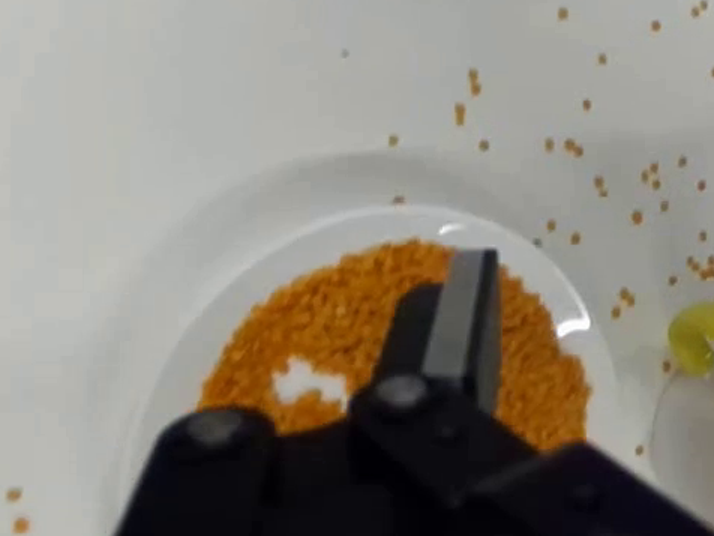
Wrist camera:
[request] how far away is the point at (260, 356) from the camera in this shot
[A] 37.9 centimeters [B] 20.1 centimeters
[reply] A
[request] Let me know the depth of the point at (713, 412).
[A] 40.3 centimeters [B] 26.8 centimeters [C] 11.8 centimeters [D] 17.8 centimeters
[reply] A
[request] What's the range from the camera to the point at (384, 295)?
[A] 80.5 centimeters [B] 38.4 centimeters [C] 55.6 centimeters
[reply] B
[request] Estimate depth: the point at (423, 272).
[A] 38.7 centimeters [B] 156.0 centimeters [C] 98.0 centimeters [D] 61.6 centimeters
[reply] A
[request] For the point at (162, 329) and the point at (704, 167), which is farther from the camera?
[A] the point at (704, 167) [B] the point at (162, 329)
[reply] A
[request] For this image, determine the depth of the point at (588, 286).
[A] 83.6 centimeters [B] 10.9 centimeters [C] 21.4 centimeters [D] 42.3 centimeters
[reply] D
